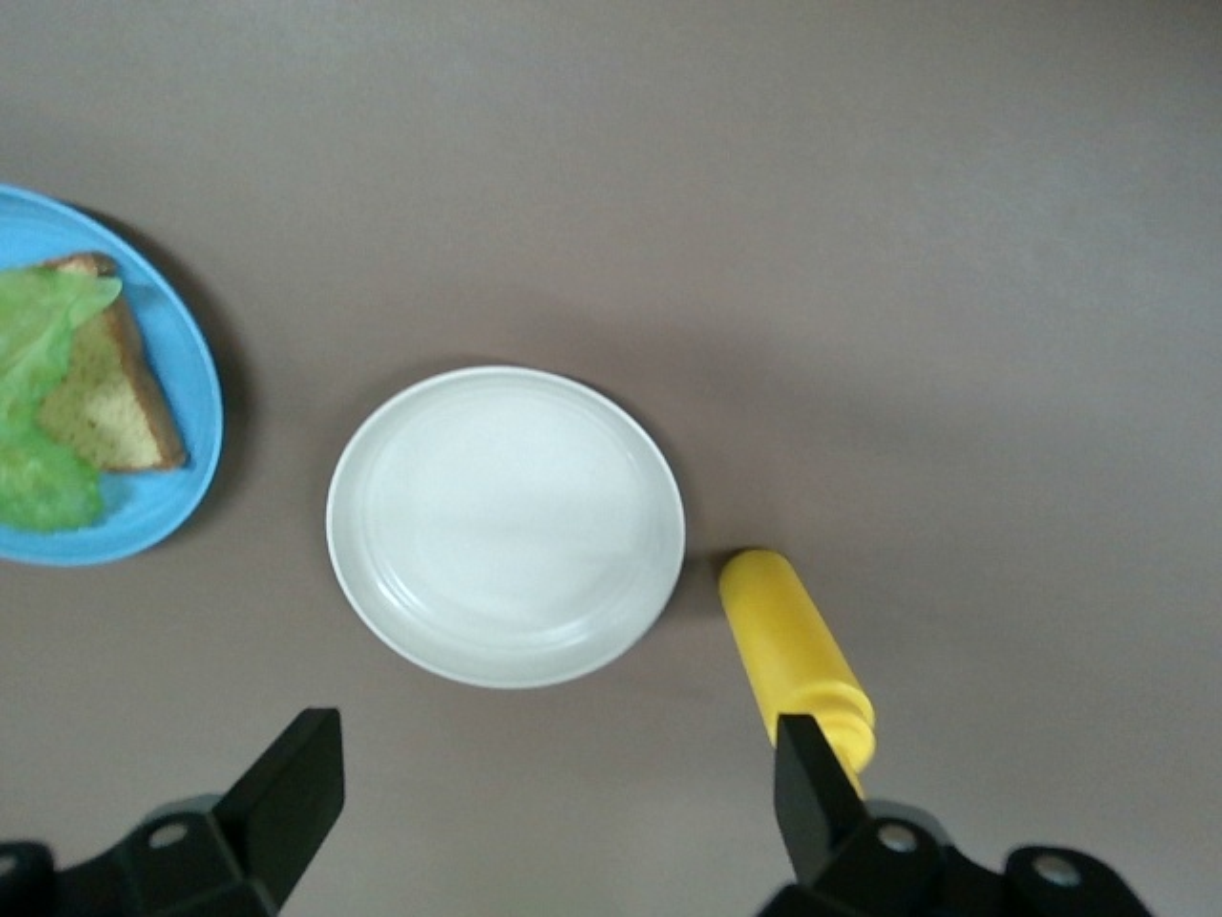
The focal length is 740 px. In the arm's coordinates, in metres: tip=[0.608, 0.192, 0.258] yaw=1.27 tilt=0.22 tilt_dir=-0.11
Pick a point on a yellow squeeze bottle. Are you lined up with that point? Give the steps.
Yellow squeeze bottle: at (800, 660)
Where the gripper would land: (570, 418)
Gap right in the picture ≈ 0.106 m
Gap up in the picture ≈ -0.095 m
Picture right, in the arm's axes = (cos(yaw), sin(yaw)) = (cos(1.27), sin(1.27)) = (0.296, 0.955)
Picture up, in the arm's axes = (-sin(yaw), cos(yaw)) = (-0.955, 0.296)
Move = gap right × picture right + gap up × picture up = 0.106 × (0.296, 0.955) + (-0.095) × (-0.955, 0.296) = (0.122, 0.073) m
Target = tip + move = (0.608, 0.192) + (0.122, 0.073) = (0.730, 0.265) m
Distance to move = √(0.122² + 0.073²) = 0.142 m
Lined up (within 0.02 m)? 0.142 ≥ 0.02, so no
